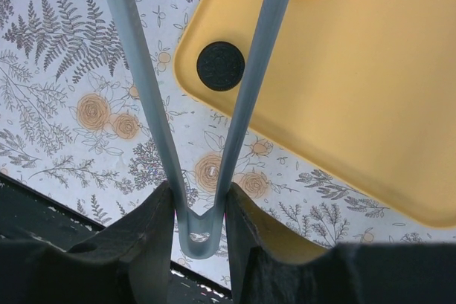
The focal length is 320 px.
my fingertips and the top plate located at (x=385, y=99): how far apart? Reply in plain English. Answer: 229 mm from the fingertips.
